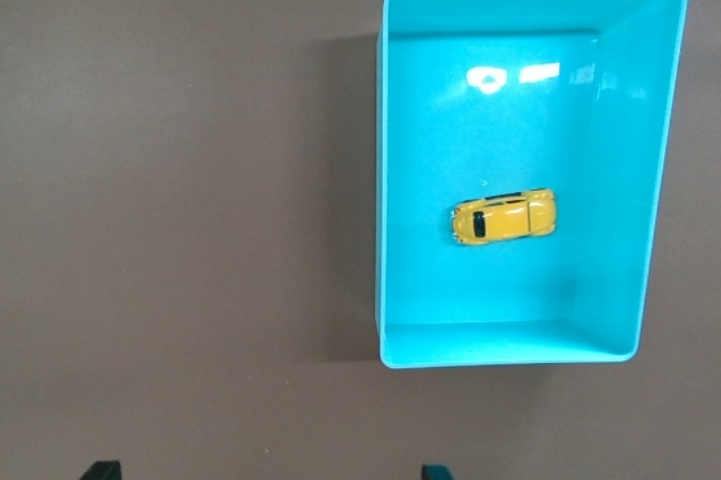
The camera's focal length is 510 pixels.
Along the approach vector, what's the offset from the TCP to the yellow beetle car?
About 348 mm.

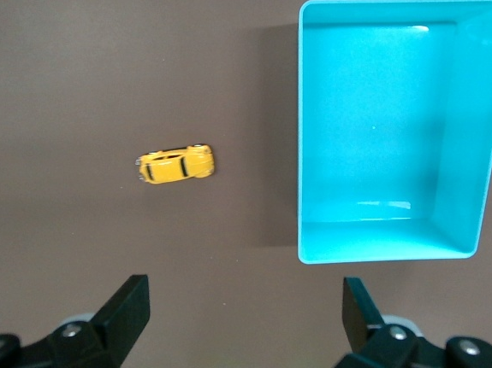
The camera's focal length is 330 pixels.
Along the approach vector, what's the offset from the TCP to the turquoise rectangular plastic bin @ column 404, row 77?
About 323 mm.

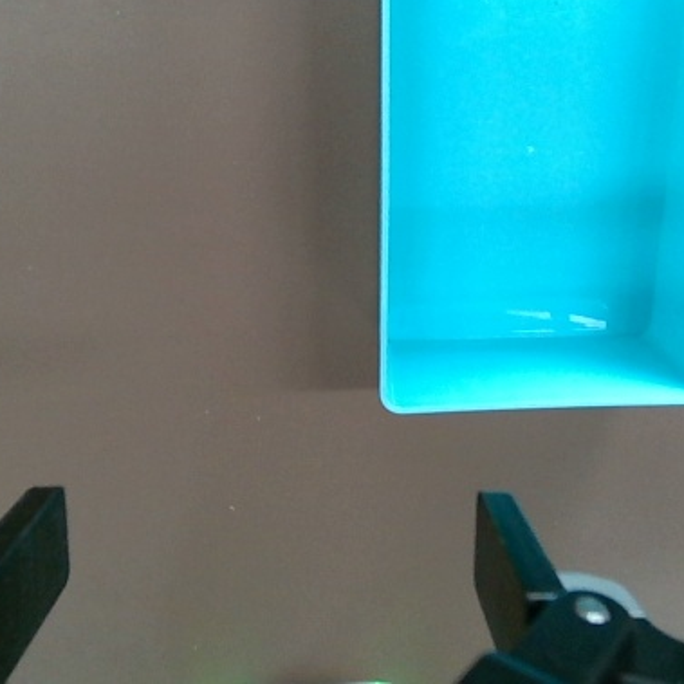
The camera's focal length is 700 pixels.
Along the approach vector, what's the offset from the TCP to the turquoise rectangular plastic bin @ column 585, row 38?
About 359 mm.

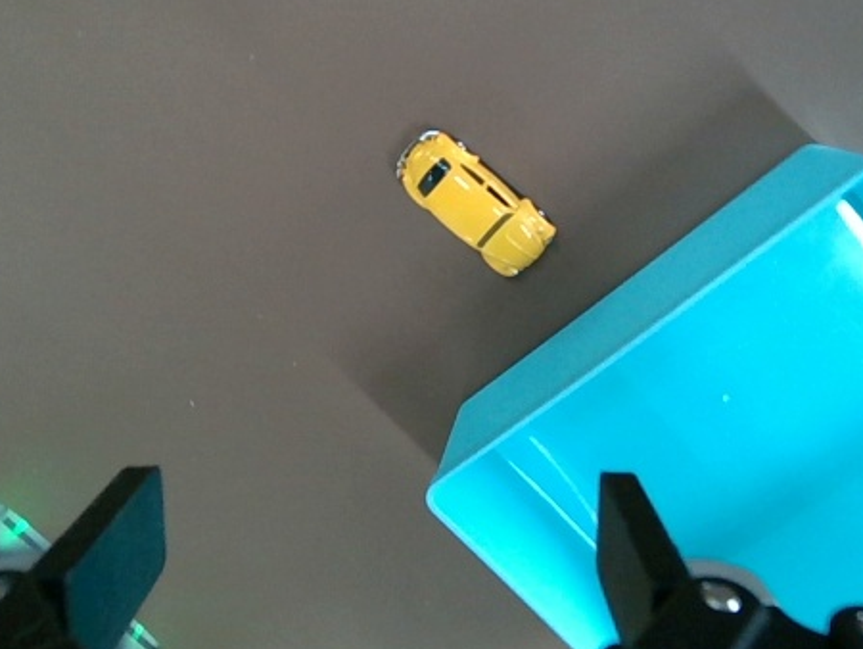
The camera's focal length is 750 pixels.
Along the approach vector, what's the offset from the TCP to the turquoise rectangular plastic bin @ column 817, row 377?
About 324 mm.

